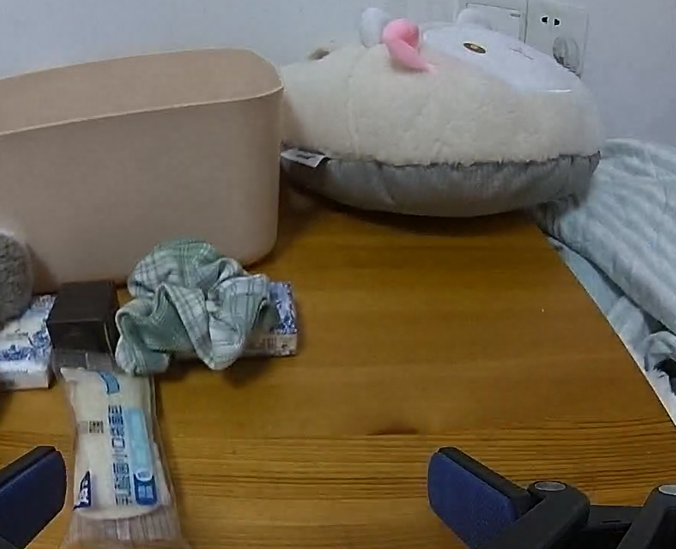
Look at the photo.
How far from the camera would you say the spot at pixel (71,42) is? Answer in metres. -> 0.571 metres from the camera.
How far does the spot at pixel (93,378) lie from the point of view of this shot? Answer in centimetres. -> Roughly 25.0 centimetres.
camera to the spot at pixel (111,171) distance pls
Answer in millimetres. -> Maybe 295 millimetres.
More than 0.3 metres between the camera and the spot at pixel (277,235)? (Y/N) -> Y
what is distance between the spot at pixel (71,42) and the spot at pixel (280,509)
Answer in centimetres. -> 58.4 centimetres
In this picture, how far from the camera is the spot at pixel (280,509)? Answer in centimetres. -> Somewhere near 21.7 centimetres.
